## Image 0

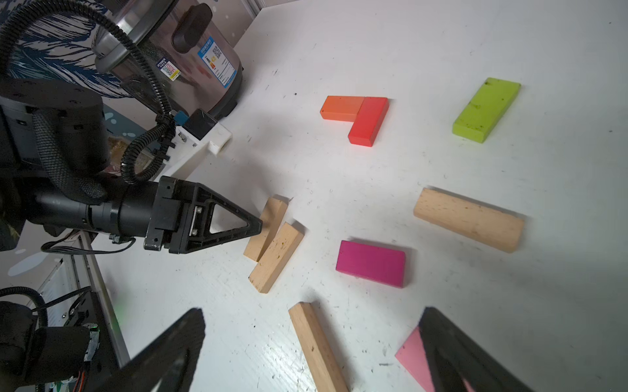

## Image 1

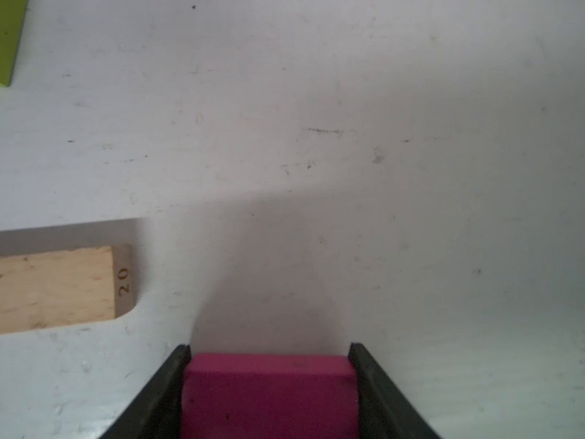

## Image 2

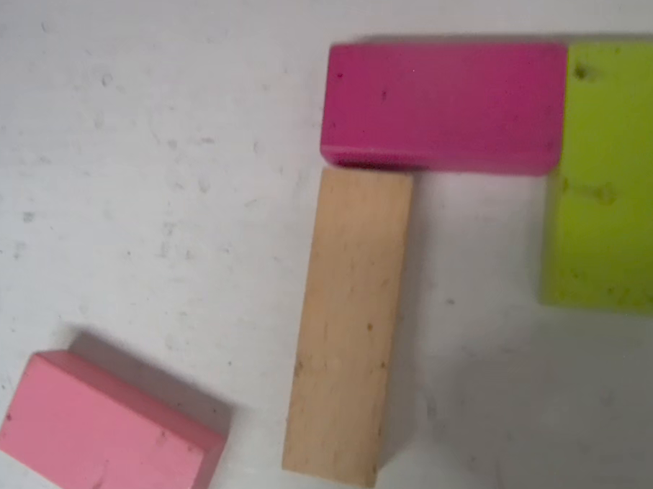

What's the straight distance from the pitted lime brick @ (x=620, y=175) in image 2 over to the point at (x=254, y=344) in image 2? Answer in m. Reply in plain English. About 0.104 metres, straight-line.
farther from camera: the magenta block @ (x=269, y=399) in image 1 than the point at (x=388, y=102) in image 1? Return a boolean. false
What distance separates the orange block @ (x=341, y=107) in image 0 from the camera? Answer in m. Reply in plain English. I'd say 0.301 metres.
